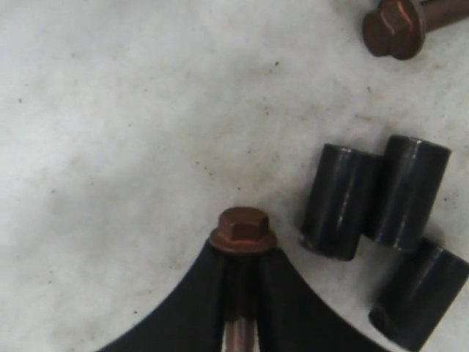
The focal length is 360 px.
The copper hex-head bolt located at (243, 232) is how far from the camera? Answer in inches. 4.2
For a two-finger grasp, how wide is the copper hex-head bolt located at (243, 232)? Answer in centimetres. 1.8
